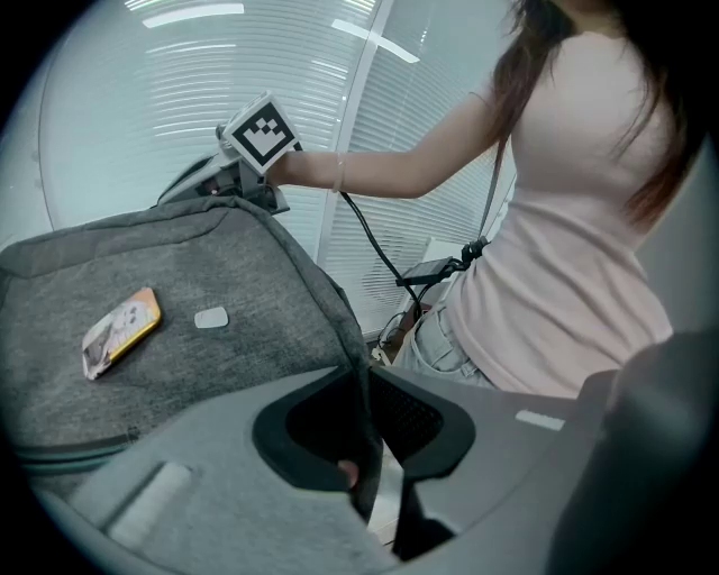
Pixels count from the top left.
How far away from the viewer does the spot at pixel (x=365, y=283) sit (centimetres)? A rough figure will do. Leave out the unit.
84
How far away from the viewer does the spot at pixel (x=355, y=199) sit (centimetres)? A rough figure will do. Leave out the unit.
55
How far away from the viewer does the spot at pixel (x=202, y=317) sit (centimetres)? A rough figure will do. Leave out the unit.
9
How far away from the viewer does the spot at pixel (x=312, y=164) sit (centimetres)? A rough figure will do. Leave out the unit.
22
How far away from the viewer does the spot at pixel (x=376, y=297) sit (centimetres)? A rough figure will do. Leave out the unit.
95
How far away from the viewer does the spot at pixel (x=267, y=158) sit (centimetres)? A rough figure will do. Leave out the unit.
15
